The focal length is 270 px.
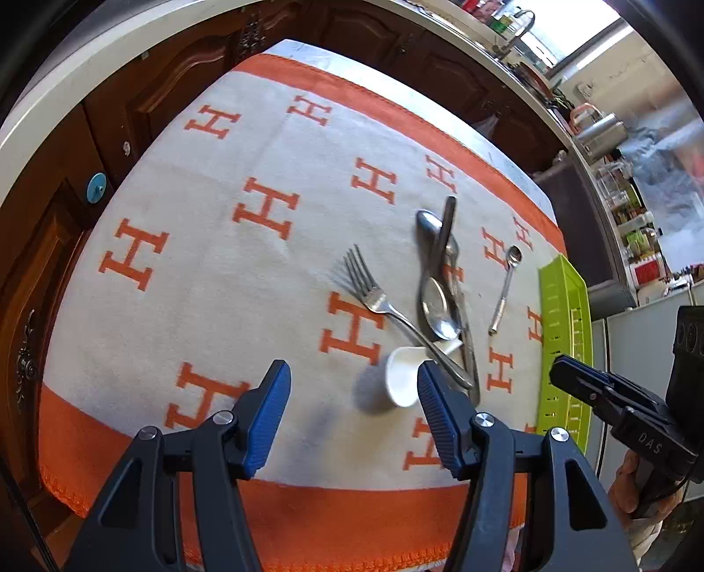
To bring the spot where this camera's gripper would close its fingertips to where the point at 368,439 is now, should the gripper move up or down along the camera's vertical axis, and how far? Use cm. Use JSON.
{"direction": "down", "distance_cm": 6.6}

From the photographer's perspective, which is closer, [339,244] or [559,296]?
[339,244]

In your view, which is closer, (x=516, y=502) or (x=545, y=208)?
(x=516, y=502)

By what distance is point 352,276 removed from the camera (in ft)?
0.679

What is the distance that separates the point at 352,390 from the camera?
18.2cm

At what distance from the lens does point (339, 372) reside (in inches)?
7.17

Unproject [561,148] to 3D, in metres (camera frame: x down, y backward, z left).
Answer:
(-0.612, -0.727, -0.867)

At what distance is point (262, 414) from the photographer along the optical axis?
0.265 ft

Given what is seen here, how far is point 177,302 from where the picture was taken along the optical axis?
0.150m

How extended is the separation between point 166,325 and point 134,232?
7.5cm

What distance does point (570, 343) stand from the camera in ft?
0.832

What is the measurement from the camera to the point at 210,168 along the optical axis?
0.598ft

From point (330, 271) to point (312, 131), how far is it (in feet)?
0.506

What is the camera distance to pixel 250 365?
15.9 centimetres

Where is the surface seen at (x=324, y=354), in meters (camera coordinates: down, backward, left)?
(0.039, -0.181, 0.017)

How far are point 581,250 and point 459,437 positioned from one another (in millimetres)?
956

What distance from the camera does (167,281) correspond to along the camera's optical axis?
15.0cm

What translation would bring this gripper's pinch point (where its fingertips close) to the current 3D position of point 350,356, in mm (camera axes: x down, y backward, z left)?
(6, -58, -1)

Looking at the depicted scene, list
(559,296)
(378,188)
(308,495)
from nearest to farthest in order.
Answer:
(308,495) < (378,188) < (559,296)

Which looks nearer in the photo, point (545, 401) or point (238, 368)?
point (238, 368)

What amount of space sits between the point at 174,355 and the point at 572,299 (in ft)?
1.784

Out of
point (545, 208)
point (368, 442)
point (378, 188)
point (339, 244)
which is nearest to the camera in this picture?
point (368, 442)

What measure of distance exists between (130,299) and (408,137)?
341 millimetres

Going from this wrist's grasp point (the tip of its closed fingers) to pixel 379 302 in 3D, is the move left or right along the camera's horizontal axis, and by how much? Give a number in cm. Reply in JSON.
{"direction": "right", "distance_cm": 2.3}

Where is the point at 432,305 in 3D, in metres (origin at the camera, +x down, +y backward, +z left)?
(0.006, -0.231, -0.072)

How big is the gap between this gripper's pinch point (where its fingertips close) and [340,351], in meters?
0.057

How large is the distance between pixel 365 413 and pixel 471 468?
126 millimetres
